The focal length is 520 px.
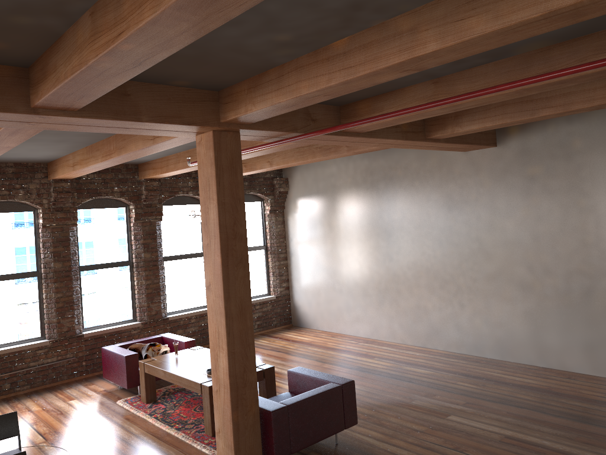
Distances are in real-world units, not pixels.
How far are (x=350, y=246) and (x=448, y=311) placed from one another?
7.41 ft

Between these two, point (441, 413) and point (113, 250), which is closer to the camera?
point (441, 413)

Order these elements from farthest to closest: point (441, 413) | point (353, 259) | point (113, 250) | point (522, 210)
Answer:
point (353, 259)
point (113, 250)
point (522, 210)
point (441, 413)

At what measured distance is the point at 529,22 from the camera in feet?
8.18

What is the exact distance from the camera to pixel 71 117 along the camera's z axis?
3.63 meters

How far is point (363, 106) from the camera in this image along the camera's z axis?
5164 mm

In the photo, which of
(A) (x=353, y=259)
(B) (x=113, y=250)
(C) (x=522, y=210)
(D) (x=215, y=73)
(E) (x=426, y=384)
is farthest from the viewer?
(A) (x=353, y=259)

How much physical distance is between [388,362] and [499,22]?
6.27 metres

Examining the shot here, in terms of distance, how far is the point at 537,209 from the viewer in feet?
23.4

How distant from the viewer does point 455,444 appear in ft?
16.5

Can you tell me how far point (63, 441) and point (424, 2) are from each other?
228 inches

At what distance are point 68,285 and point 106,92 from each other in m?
5.92

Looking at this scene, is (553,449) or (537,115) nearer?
(553,449)

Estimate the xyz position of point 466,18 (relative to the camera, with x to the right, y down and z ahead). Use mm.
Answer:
(838, -947, 2684)

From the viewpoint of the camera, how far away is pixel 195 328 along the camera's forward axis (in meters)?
9.61

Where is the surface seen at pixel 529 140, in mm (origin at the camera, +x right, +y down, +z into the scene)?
(3108, -856, 7180)

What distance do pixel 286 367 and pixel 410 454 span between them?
3419mm

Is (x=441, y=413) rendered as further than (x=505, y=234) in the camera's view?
No

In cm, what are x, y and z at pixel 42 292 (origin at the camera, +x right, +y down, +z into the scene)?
(-402, 138, 809)

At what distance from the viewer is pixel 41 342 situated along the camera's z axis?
788 centimetres

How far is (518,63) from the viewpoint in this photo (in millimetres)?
3987

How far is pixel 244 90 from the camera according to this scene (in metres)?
4.16

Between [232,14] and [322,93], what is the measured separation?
1571 millimetres
